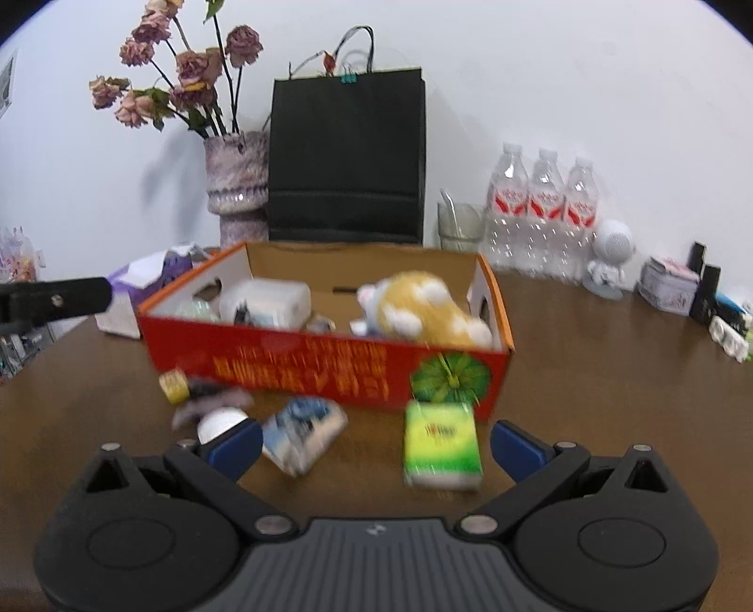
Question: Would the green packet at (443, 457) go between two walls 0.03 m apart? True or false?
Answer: False

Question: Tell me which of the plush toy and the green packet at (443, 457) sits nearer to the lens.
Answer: The green packet

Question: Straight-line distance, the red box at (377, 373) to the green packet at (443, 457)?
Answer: Roughly 0.079 m

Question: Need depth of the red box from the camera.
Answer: Roughly 0.258 m

